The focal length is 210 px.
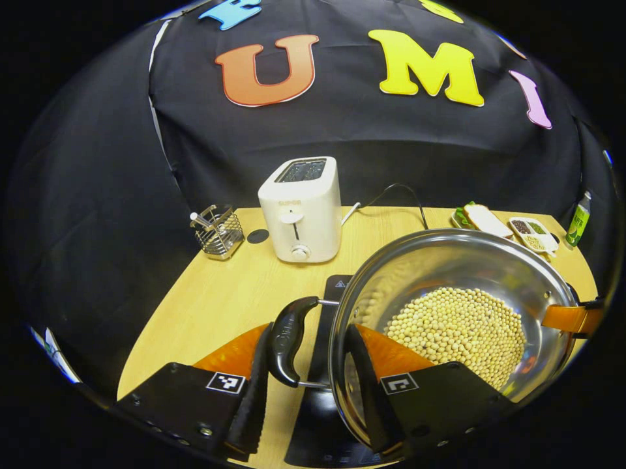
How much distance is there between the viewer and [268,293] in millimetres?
314

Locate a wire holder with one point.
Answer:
(218, 228)

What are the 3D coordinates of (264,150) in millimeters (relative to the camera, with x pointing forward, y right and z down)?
(528, -137, -267)

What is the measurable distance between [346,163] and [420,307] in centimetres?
46.8

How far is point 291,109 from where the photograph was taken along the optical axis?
18.12 inches

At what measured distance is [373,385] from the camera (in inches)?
2.51

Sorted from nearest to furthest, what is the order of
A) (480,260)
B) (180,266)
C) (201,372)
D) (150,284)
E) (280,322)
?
(201,372) < (280,322) < (480,260) < (150,284) < (180,266)

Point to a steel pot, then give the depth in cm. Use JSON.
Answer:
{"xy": [458, 260], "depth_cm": 18.9}

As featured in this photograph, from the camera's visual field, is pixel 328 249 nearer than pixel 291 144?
Yes

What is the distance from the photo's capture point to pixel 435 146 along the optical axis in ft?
1.51

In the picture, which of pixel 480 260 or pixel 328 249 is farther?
pixel 328 249

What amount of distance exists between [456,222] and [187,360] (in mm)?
599

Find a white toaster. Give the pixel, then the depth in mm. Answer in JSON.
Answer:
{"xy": [302, 206], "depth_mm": 290}

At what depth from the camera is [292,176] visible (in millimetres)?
340

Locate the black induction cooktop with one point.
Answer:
(321, 423)

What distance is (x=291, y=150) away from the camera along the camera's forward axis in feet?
1.72

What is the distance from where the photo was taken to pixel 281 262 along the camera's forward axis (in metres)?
0.38

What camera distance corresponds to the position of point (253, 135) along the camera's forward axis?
0.50 meters

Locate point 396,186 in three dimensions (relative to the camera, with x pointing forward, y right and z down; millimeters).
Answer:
(549, 237, -157)

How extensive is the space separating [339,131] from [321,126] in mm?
50

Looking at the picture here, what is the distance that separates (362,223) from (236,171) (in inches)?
15.89
